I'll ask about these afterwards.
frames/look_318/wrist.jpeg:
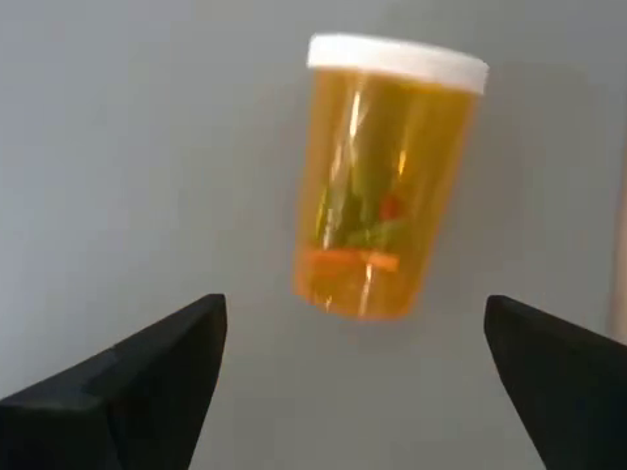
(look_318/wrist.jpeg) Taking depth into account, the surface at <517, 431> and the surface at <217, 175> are 6 inches apart.
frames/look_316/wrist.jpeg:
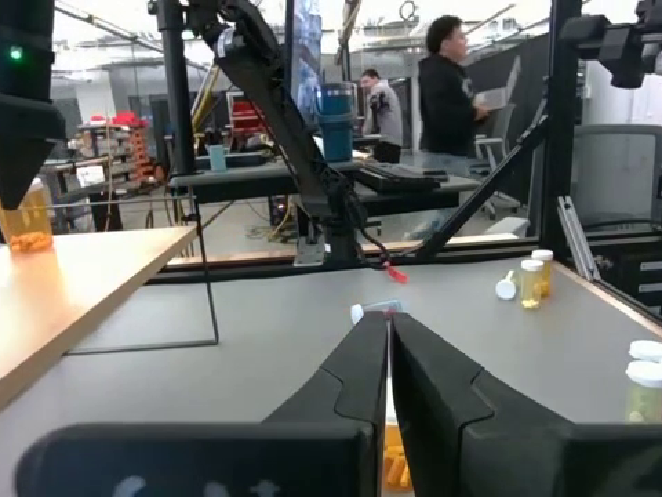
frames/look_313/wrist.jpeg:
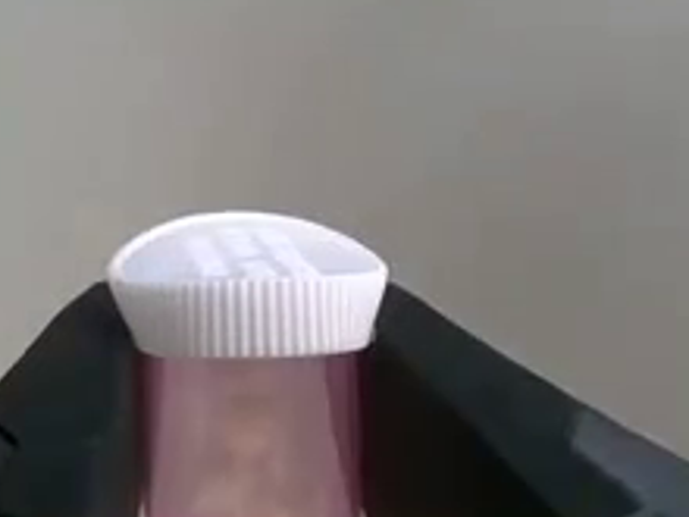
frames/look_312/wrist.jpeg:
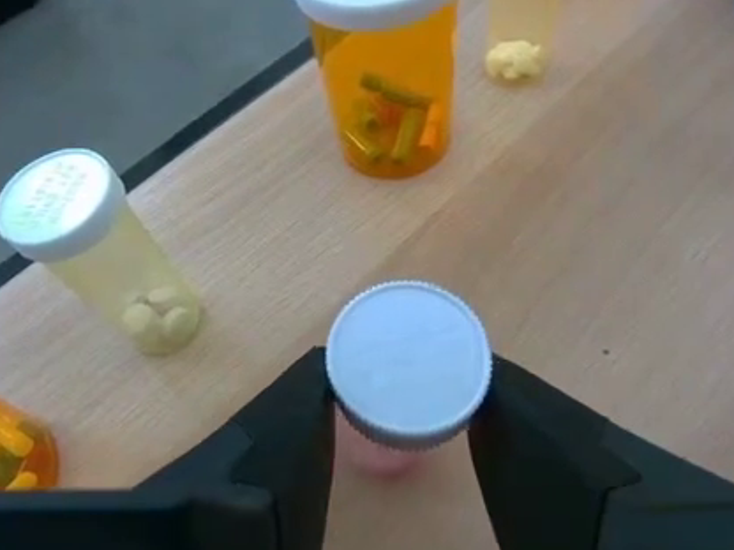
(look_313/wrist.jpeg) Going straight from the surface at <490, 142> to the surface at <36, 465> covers 9 inches.
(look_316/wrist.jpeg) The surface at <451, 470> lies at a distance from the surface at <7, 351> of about 14 inches.
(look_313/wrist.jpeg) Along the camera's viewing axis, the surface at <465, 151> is 11 inches out.
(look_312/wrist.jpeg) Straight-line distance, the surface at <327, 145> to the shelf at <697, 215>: 5 inches.
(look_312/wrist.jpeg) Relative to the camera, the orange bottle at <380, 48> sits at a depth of 6 inches.
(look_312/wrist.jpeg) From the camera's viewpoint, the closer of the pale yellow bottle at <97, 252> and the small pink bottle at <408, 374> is the small pink bottle.
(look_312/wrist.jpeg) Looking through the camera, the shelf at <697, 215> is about 7 inches away.
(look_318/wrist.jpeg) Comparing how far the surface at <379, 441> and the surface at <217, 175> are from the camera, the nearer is the surface at <217, 175>.
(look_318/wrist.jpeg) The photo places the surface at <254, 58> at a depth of 5 inches.
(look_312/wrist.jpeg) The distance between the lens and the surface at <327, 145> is 8 inches.
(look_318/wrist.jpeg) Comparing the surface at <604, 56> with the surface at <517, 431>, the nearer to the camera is the surface at <604, 56>.
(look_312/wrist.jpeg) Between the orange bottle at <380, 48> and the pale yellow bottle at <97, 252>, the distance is 3 inches.
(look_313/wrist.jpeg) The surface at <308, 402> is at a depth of 4 inches.
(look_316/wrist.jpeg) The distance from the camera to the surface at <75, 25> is 140 inches.
